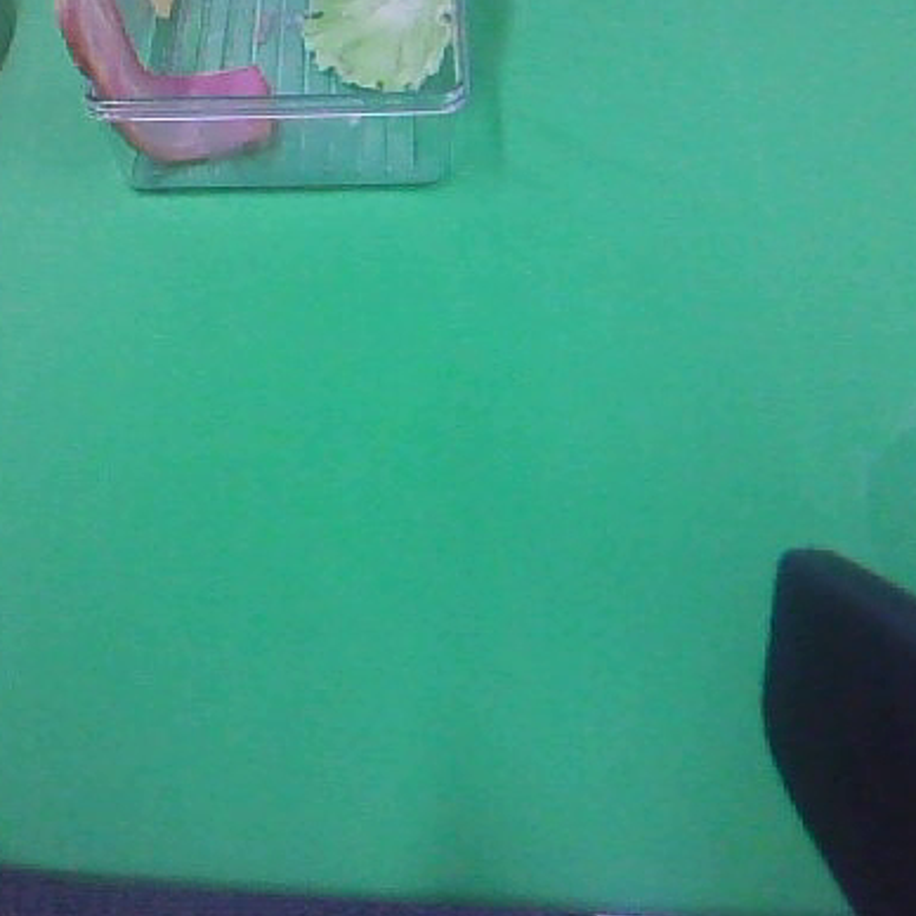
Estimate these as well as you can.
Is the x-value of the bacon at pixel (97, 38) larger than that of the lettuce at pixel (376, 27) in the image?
No
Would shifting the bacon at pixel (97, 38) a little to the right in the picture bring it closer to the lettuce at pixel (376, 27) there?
Yes
